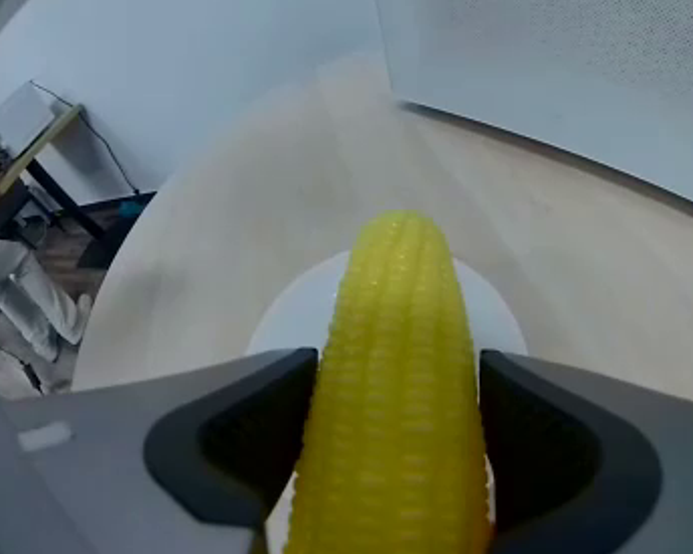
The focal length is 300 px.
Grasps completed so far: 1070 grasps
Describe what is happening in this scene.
A gripper with dark fingertips is holding a yellow corn cob over a white plate on a light wooden table. A white panel stands at the back of the table. On the left, part of another table and someone's light-coloured trouser legs can be seen.
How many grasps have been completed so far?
So far, 1070 grasps have been completed.
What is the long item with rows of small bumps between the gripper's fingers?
A corn cob
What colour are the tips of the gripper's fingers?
Black or dark grey
what depth is the point at (671, 309) at
Use cm. Leave out the unit.
13
